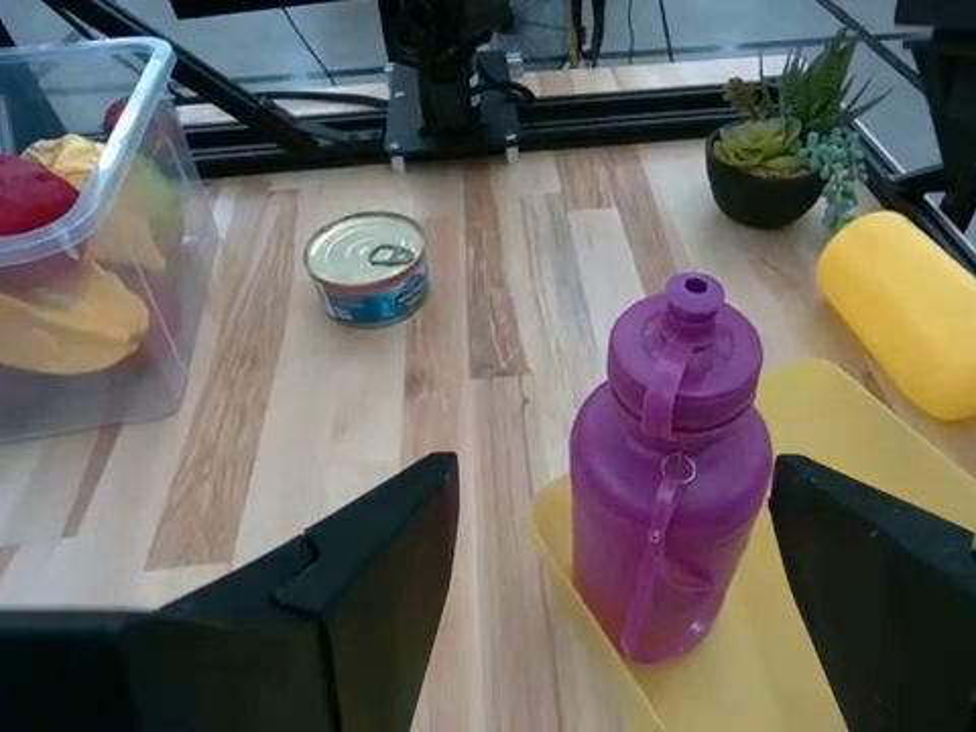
Prompt: If the gripper moved sideways into the yellow bottle located at x=952, y=344, which side of the gripper, left or right, would lead into the contact, as the camera sees it?
[a] left
[b] right
Response: [b]

Prompt: Measuring horizontal pixel position from the image's left edge, is the yellow bottle located at x=952, y=344 nearer to that edge than the purple bottle located at x=672, y=458?
[a] yes
[b] no
Response: [b]

Prompt: If the yellow bottle located at x=952, y=344 and the purple bottle located at x=672, y=458 were towed in a line straight toward the camera, would the yellow bottle located at x=952, y=344 be in front?
[a] yes
[b] no
Response: [b]

Prompt: If only the right half of the picture were blacked out, would the yellow tray located at x=745, y=684 be mostly blacked out too?
[a] yes
[b] no
Response: [a]

Prompt: If the image were mirrored left to right before planning, on which side, left or right, would the yellow tray located at x=745, y=684 appear?
[a] left
[b] right
Response: [a]

Prompt: A gripper starting at the camera moves straight at a fixed speed. Which of the purple bottle located at x=672, y=458 or the yellow bottle located at x=952, y=344 takes less time to reach?
[a] the purple bottle
[b] the yellow bottle
Response: [a]

